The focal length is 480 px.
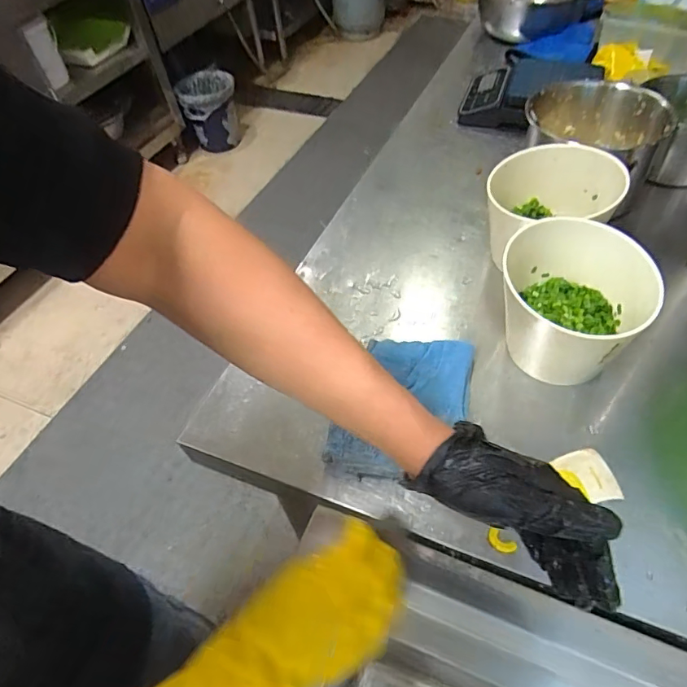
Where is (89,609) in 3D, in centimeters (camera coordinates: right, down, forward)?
(-26.0, 27.5, 50.7)

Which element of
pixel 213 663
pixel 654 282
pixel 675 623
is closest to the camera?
pixel 213 663

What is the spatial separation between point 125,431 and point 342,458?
3.908ft

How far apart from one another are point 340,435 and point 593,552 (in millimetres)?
235

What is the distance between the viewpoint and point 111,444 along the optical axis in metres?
1.413

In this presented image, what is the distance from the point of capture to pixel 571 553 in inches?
12.01

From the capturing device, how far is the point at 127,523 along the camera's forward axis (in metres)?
1.277

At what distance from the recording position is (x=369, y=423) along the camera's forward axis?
11.85 inches

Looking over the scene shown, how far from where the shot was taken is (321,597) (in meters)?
0.334

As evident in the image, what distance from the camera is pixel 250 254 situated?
0.938 feet

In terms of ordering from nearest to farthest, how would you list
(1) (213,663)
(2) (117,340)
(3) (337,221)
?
1. (1) (213,663)
2. (3) (337,221)
3. (2) (117,340)

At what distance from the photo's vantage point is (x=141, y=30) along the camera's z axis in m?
1.911

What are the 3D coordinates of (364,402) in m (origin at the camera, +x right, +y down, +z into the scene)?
(0.014, 0.036, 0.296)

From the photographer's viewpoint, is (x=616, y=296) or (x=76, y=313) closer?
(x=616, y=296)

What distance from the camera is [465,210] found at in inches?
26.12

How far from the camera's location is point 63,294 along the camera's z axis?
1.610 metres

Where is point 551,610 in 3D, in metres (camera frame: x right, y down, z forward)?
(0.167, 0.213, 0.367)

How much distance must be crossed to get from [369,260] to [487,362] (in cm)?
21.0

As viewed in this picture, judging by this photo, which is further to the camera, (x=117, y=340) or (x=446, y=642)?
(x=117, y=340)

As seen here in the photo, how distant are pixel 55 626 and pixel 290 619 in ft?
0.862

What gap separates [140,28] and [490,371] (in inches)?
79.60

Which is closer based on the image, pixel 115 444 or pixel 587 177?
pixel 587 177

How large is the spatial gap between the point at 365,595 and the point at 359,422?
0.431ft
